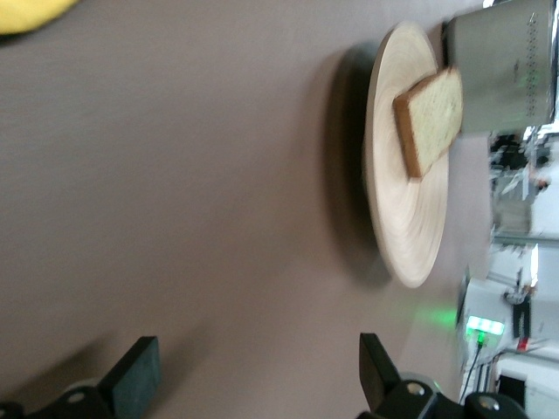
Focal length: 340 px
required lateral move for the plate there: Right
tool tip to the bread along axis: 26.4 cm
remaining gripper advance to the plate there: 26.5 cm
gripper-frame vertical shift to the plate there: 4.7 cm up
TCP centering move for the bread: 18.9 cm right, then 16.5 cm up
